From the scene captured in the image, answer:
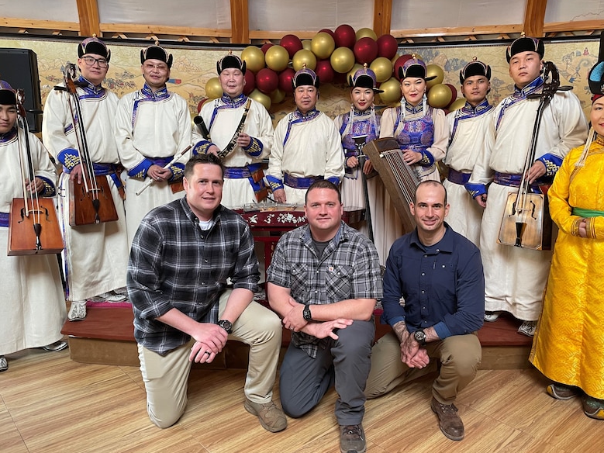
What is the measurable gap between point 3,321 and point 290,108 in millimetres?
4223

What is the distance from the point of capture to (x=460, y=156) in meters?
3.53

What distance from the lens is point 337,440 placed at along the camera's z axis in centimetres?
219

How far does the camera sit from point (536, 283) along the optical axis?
292cm

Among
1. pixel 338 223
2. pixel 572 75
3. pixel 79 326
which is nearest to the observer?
pixel 338 223

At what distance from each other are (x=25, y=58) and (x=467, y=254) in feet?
14.4

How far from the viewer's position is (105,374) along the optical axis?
9.36 feet

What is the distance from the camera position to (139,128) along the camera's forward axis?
343 centimetres

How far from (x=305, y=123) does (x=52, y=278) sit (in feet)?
7.63

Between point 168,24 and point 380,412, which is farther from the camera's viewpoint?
point 168,24

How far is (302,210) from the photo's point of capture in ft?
10.1

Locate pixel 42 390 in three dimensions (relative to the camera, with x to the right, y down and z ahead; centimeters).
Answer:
(-160, 101, 268)

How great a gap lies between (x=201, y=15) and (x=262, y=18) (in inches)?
31.8

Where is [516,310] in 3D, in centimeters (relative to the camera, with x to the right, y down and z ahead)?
(149, 58, 298)

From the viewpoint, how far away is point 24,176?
287 centimetres

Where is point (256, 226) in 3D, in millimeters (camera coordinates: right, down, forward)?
(-326, 3, 3084)

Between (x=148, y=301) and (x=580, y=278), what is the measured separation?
7.59ft

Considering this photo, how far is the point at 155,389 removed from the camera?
88.1 inches

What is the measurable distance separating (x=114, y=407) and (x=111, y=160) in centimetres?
182

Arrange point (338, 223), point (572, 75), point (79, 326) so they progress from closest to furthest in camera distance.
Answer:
point (338, 223) < point (79, 326) < point (572, 75)

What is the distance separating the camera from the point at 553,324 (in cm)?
251

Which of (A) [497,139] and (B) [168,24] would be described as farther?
(B) [168,24]

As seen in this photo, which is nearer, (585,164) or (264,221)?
(585,164)
